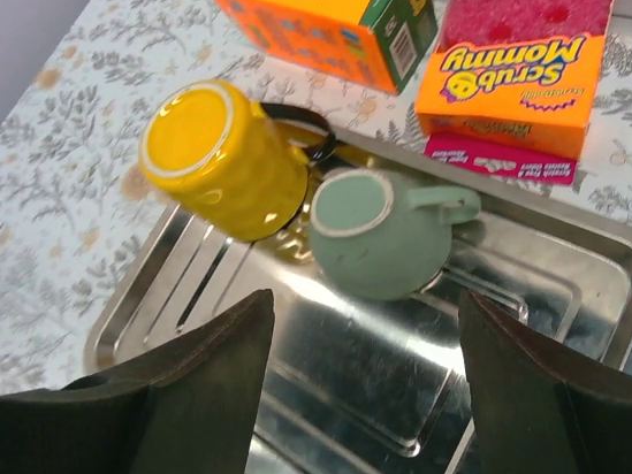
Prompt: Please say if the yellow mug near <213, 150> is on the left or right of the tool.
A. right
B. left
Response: B. left

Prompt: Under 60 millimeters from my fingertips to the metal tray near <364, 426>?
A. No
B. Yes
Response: A. No

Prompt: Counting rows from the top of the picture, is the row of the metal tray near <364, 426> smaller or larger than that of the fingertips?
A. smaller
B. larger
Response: B. larger

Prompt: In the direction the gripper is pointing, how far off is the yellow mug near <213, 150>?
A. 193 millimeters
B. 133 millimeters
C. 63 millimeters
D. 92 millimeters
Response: B. 133 millimeters

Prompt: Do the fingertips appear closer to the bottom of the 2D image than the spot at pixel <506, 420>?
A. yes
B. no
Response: B. no

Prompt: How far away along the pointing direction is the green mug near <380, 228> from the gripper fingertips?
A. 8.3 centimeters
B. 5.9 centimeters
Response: A. 8.3 centimeters

